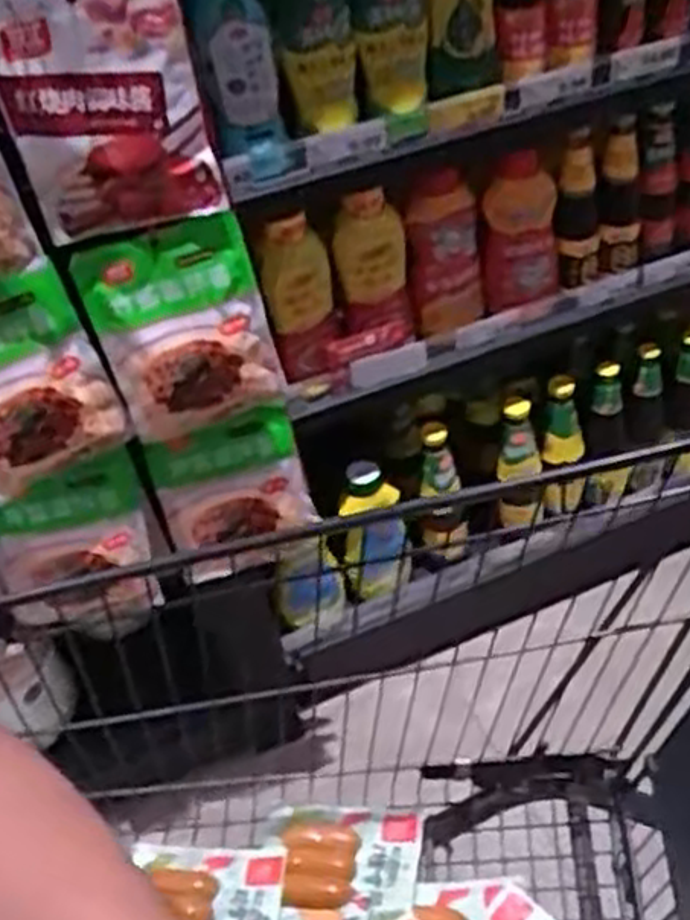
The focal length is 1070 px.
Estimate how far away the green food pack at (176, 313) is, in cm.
103.9
